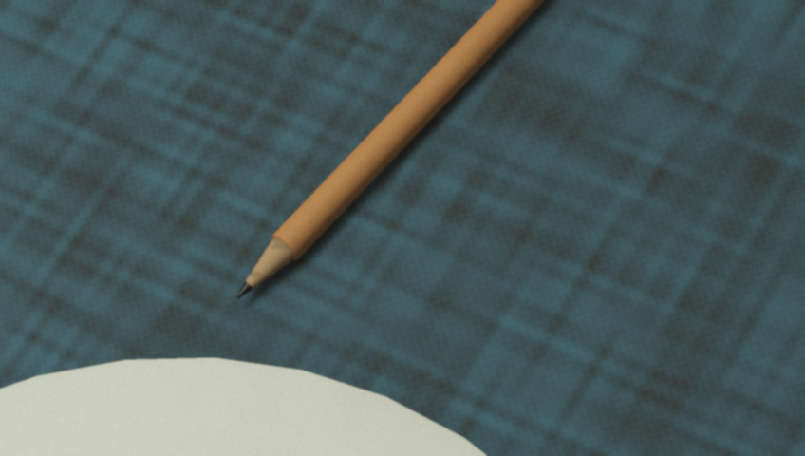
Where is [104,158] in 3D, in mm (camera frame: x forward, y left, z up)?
(670, 77, 18)

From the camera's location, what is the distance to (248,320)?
638mm

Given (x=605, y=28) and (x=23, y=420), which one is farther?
(x=605, y=28)

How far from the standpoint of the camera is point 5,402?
62.1 centimetres

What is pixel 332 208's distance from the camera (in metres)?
0.642

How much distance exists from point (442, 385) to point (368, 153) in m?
0.065

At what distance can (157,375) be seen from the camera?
0.618 metres

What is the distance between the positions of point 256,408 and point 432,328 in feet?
0.160

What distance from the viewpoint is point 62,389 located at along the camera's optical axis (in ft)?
2.037

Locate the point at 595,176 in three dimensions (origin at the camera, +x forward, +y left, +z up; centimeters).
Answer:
(64.3, -4.8, 1.3)

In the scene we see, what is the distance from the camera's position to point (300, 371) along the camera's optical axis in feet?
2.008

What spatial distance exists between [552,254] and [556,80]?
2.00 inches

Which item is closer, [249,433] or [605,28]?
[249,433]

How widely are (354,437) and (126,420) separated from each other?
5.6cm

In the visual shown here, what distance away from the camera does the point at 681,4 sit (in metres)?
0.665

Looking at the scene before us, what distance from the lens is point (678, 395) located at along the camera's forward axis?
1.995 ft

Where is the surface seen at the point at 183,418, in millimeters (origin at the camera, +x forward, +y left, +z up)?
(613, 52, -45)

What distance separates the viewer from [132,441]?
24.12 inches

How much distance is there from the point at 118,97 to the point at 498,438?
0.146 m
